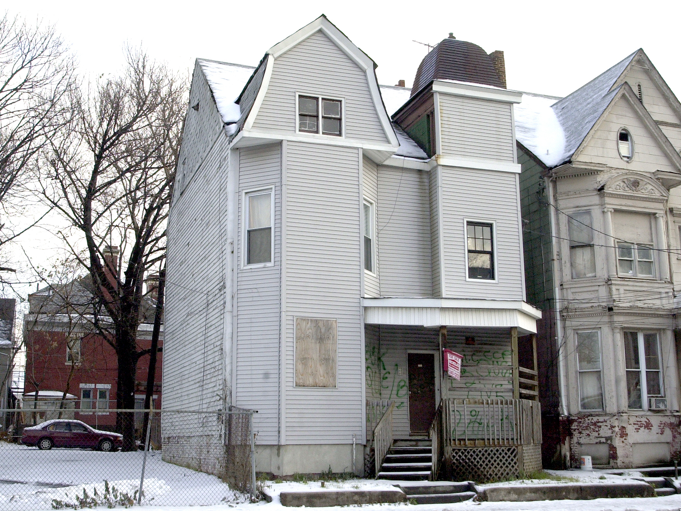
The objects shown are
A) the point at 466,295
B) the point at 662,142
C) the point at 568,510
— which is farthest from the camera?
the point at 662,142

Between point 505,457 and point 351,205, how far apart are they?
6.19m

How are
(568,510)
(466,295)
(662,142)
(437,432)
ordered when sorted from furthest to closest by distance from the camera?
(662,142) → (466,295) → (437,432) → (568,510)

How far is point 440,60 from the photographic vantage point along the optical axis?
1899cm

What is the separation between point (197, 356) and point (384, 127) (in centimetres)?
702

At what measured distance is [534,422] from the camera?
15.8 meters

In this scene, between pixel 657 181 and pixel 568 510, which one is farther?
pixel 657 181

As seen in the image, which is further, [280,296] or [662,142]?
[662,142]

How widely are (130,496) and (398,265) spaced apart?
8328 mm

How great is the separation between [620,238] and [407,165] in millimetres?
6220

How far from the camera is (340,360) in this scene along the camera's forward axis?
15133mm

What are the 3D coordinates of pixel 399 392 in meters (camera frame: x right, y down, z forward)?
(1.37, 3.19, 16.94)

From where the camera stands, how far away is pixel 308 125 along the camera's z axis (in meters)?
16.3

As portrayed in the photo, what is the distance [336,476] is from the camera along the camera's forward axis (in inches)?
569

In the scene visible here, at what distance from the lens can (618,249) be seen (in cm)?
1914

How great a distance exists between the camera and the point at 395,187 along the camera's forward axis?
1783 cm

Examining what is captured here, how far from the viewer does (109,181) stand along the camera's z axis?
1136 inches

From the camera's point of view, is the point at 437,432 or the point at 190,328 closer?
the point at 437,432

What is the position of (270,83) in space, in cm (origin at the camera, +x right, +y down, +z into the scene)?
(-155, -378, 1608)

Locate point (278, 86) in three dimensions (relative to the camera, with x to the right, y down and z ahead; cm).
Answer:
(-137, -375, 1618)

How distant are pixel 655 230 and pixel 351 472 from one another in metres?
10.9

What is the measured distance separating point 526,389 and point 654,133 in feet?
26.7

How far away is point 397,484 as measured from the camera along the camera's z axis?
13.3 m
